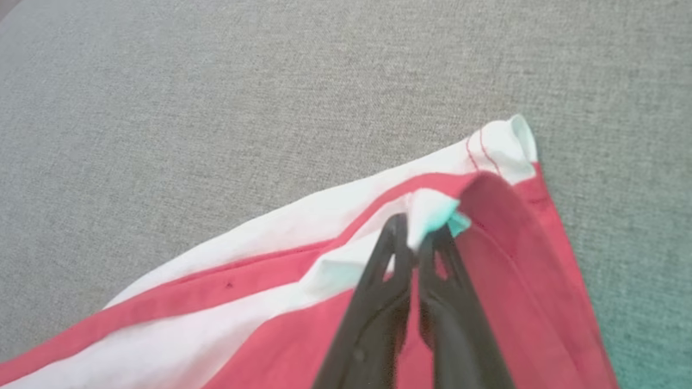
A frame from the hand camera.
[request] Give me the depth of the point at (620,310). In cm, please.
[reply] The depth is 10.1 cm.
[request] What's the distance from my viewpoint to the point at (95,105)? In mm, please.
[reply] Estimated at 286 mm.
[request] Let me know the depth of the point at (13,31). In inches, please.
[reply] The depth is 17.6 in.
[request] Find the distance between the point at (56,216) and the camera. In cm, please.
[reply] 26.5 cm.
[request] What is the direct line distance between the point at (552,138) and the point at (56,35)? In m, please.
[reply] Close to 0.404 m.
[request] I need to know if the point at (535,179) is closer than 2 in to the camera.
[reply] no
